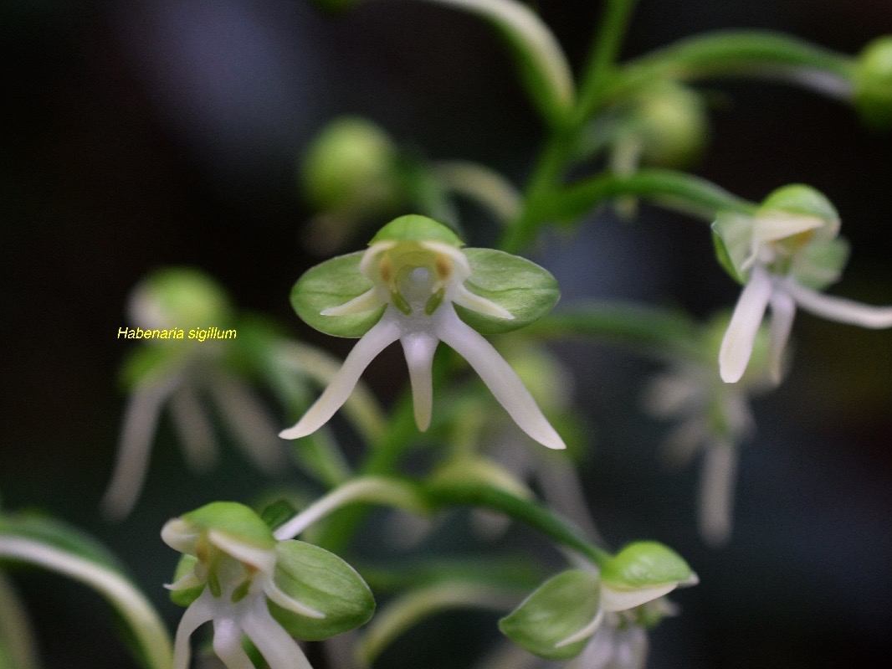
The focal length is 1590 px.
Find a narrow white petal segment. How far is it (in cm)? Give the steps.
Location: (135, 446)
Opposite edges: (112, 518), (156, 383)
Span in the image = sqrt((156 - 112)^2 + (518 - 383)^2) = 142 px
True span: about 1.1 cm
Depth = focal length * true span / span in the image = 1590 * 1.1 / 142 = 12.3 cm
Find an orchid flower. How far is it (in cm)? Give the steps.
Location: (425, 316)
Opposite edges: (293, 301), (545, 311)
Span in the image = sqrt((545 - 293)^2 + (311 - 301)^2) = 252 px
True span: about 1.4 cm
Depth = focal length * true span / span in the image = 1590 * 1.4 / 252 = 8.8 cm
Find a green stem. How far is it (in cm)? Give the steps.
Location: (735, 63)
Opposite edges: (589, 90), (852, 59)
Span in the image = sqrt((852 - 589)^2 + (90 - 59)^2) = 265 px
True span: about 1.8 cm
Depth = focal length * true span / span in the image = 1590 * 1.8 / 265 = 10.8 cm
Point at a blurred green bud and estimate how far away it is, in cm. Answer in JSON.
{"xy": [177, 301], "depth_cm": 12.6}
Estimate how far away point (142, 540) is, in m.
0.14
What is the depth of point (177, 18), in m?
0.16
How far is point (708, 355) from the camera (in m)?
0.12
